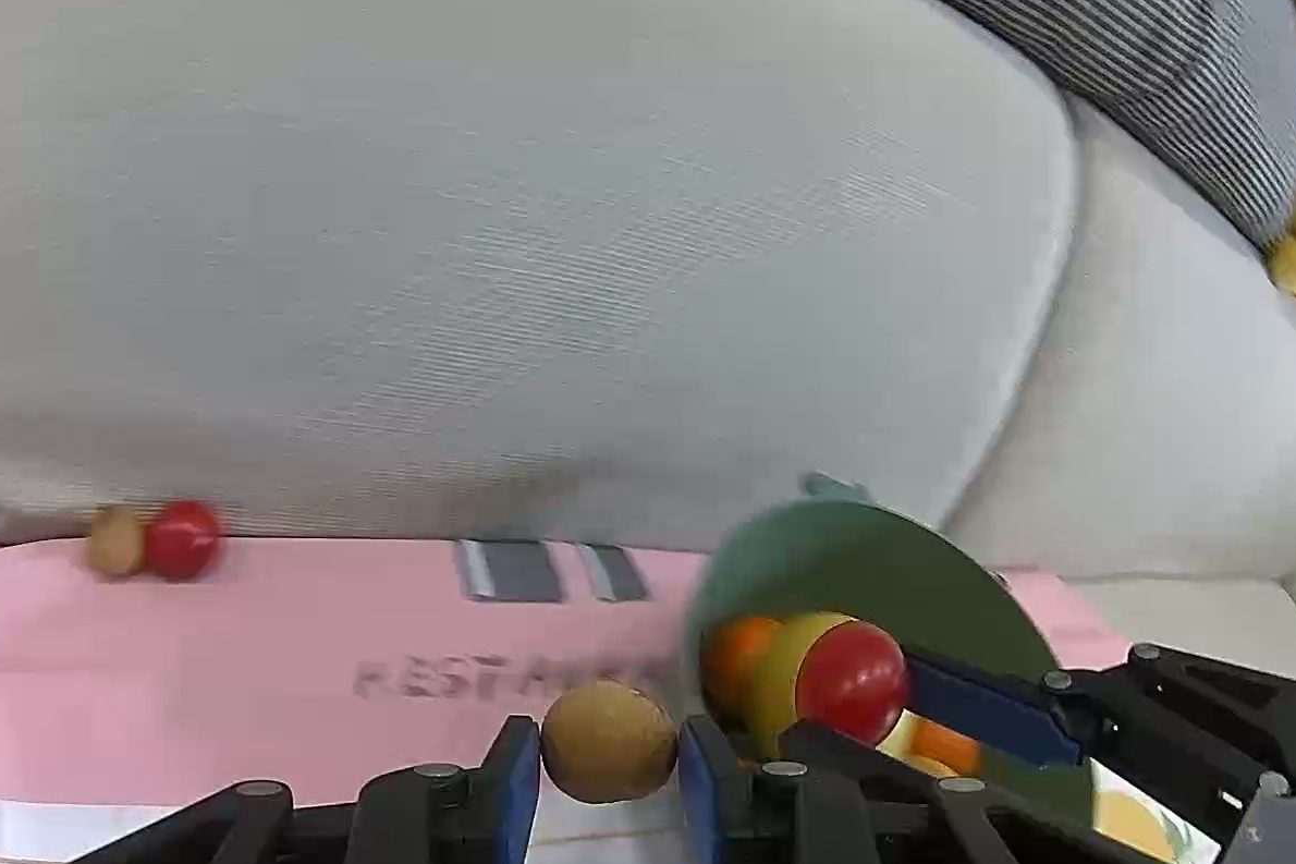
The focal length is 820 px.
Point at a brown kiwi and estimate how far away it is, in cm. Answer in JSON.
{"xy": [611, 743], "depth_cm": 13.2}
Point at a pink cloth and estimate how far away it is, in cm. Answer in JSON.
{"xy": [178, 667], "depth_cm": 25.8}
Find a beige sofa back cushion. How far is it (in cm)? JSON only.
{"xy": [395, 197], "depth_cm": 25.8}
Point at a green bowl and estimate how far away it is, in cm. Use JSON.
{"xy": [962, 579], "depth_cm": 34.9}
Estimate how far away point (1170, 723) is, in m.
0.11
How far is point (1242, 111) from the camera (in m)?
0.36
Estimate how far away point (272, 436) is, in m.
0.29
